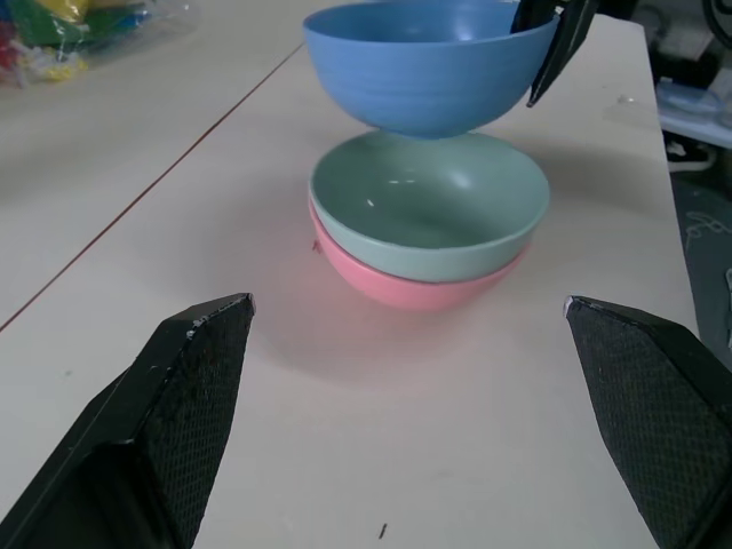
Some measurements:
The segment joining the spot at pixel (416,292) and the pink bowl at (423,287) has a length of 5 millimetres.
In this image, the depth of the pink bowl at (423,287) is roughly 208 millimetres.
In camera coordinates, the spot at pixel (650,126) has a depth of 430 millimetres.
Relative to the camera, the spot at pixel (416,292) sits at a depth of 211 millimetres.
